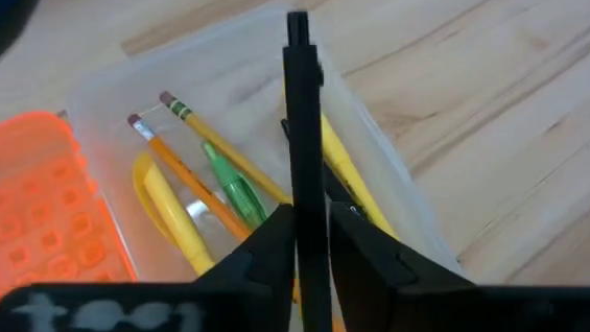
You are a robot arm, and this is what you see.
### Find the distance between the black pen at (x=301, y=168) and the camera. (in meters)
0.093

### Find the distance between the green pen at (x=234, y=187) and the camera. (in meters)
0.182

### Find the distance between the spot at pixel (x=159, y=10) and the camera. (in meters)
0.216

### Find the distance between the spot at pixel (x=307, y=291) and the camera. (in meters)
0.097

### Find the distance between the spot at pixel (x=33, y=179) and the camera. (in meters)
0.181

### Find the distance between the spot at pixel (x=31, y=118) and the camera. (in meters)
0.163

